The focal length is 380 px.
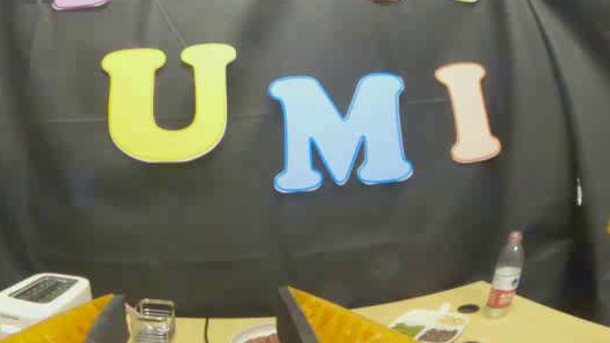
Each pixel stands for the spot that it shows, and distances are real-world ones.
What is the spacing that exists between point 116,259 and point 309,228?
49.0 centimetres

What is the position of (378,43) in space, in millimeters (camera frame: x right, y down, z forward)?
(231, -408, 1005)

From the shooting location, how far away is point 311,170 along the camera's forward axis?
928 mm

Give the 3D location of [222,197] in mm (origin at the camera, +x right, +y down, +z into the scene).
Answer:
(-198, 74, 884)

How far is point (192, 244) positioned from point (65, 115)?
1.678 feet

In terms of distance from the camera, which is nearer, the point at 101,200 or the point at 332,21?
the point at 101,200

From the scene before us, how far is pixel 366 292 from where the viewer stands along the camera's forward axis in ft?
3.03

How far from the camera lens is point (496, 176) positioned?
102.4cm

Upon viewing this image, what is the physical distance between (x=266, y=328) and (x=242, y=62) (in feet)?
2.46

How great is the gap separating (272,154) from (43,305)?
2.114 ft

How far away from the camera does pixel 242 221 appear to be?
2.923ft

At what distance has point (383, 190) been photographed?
95.8cm

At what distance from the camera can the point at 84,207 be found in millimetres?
806

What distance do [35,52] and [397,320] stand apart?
1.24m

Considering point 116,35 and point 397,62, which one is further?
point 397,62

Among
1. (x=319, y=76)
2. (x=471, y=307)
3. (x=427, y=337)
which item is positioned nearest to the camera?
(x=427, y=337)

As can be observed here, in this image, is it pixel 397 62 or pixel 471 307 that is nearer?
pixel 471 307

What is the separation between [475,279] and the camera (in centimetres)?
94.5

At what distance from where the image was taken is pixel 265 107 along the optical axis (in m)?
0.92

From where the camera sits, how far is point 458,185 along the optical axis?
1.00 metres

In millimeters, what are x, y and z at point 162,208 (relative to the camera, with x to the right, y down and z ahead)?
(-341, 112, 851)

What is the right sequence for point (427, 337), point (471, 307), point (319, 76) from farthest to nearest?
1. point (319, 76)
2. point (471, 307)
3. point (427, 337)

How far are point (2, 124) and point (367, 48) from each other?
1.07 m
